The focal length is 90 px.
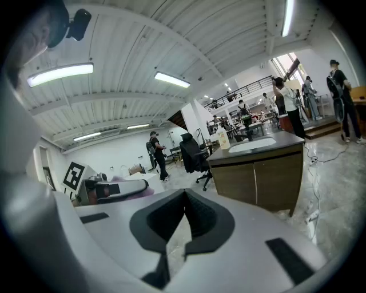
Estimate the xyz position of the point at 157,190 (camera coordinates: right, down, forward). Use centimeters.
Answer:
(-55.3, 90.1, 163.0)

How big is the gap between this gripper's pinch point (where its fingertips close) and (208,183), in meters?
1.847

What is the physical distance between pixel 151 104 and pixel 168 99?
788 mm

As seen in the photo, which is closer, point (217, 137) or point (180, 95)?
point (217, 137)

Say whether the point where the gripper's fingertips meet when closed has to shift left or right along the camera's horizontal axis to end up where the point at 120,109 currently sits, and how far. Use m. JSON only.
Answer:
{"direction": "left", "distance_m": 2.408}

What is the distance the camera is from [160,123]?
17.426ft

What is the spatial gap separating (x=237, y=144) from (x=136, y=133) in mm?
5455

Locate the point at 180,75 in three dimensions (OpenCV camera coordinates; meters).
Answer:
(-0.138, -2.218, 2.203)

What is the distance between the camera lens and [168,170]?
400.4cm

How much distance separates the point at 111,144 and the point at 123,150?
2.446ft

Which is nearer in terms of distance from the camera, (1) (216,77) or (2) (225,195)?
(2) (225,195)

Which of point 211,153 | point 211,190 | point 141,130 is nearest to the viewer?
point 211,190

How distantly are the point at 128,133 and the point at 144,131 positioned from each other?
106.6cm

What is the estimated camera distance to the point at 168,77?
1.779m

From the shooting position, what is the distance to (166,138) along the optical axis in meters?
6.156

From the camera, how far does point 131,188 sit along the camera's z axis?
0.488 ft

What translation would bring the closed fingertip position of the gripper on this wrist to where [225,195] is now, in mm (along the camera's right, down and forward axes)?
(438, 472, 701)

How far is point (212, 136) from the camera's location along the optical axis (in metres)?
2.881

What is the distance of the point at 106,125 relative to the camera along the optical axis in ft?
9.314

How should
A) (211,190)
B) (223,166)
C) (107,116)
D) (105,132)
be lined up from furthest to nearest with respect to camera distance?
(105,132)
(107,116)
(211,190)
(223,166)

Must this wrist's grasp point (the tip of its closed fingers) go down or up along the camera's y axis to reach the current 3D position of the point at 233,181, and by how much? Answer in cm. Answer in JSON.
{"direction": "down", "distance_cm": 26.9}

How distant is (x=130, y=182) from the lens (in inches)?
6.10

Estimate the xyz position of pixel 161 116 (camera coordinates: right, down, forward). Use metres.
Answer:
(-1.392, -1.803, 4.896)

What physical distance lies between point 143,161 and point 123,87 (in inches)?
167.16

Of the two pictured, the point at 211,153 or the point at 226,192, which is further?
the point at 211,153

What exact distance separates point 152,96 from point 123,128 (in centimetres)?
272.3

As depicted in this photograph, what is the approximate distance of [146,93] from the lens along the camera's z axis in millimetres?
2476
